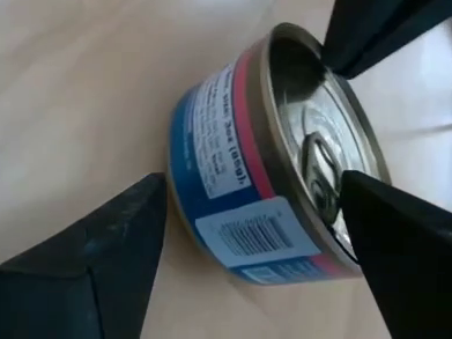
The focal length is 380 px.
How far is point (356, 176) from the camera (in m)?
0.10
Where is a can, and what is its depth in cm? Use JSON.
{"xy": [272, 131], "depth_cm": 9.8}
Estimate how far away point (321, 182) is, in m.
0.12
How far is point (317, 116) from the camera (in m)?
0.13
